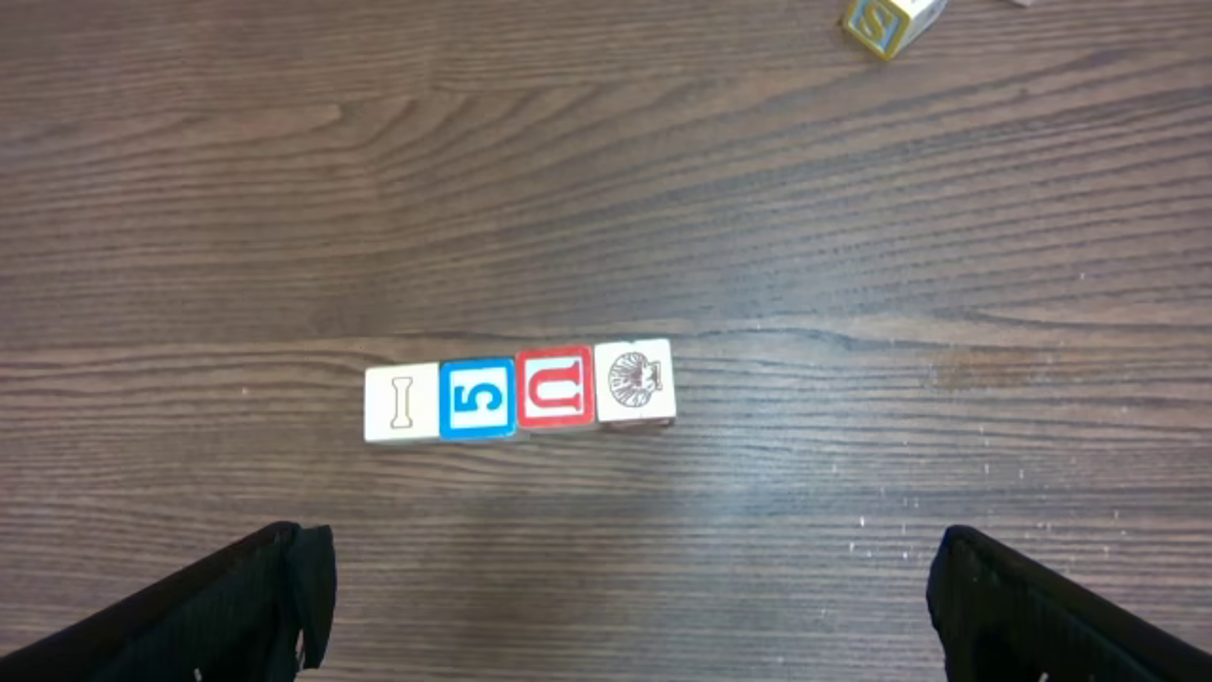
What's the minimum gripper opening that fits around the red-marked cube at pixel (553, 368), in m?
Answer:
Measured across, the red-marked cube at pixel (553, 368) comes to 0.029 m.
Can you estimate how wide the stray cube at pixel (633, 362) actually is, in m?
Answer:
Width-wise, the stray cube at pixel (633, 362) comes in at 0.028 m.
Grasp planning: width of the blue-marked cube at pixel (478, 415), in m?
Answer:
For the blue-marked cube at pixel (478, 415), the width is 0.030 m.
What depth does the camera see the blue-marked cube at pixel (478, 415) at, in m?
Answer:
Measured from the camera, the blue-marked cube at pixel (478, 415) is 0.235 m away.
